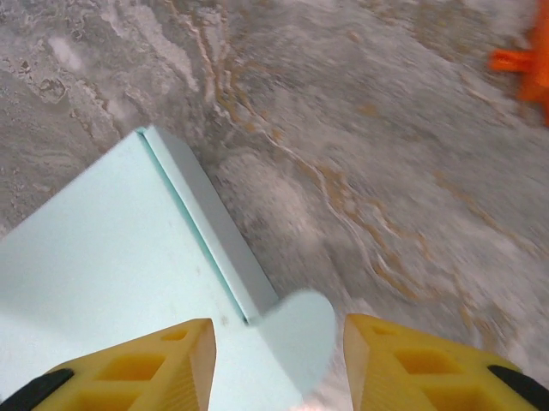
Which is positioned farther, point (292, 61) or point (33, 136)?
point (33, 136)

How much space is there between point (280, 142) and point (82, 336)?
13.5 centimetres

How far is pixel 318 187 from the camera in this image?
0.571ft

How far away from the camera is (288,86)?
0.179 metres

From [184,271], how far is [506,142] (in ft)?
0.516

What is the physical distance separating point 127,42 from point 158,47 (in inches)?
0.90

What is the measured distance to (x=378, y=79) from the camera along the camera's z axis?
167 millimetres

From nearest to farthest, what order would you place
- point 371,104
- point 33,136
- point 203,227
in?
point 203,227
point 371,104
point 33,136

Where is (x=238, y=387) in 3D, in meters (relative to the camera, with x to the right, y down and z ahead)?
(-0.016, 0.077, 0.141)

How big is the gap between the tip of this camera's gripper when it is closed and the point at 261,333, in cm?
4.9

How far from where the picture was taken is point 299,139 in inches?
6.97

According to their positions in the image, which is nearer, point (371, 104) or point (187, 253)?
point (187, 253)

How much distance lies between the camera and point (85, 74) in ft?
0.700

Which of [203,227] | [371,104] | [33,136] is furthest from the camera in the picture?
[33,136]

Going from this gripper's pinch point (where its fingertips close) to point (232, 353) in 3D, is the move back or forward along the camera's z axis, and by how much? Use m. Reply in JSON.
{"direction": "forward", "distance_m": 0.048}

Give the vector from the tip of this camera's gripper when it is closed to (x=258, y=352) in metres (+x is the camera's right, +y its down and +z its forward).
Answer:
(-0.008, 0.026, 0.046)

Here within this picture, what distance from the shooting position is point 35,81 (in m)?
0.224

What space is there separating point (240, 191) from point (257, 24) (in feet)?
0.305

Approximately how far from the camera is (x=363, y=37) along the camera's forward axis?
0.556 feet

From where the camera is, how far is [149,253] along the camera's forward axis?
5.94 inches

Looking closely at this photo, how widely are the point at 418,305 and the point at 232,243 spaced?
0.310ft

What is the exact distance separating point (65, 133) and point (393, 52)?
0.204 m

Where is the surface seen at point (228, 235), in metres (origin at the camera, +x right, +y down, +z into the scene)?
(-0.023, 0.014, 0.162)

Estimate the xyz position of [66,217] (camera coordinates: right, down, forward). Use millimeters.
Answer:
(-100, 5, 158)

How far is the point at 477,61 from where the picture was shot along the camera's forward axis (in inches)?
6.13

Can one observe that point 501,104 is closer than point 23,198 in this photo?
Yes

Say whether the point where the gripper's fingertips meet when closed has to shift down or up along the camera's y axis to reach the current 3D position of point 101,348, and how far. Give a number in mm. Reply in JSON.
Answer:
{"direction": "down", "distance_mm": 31}
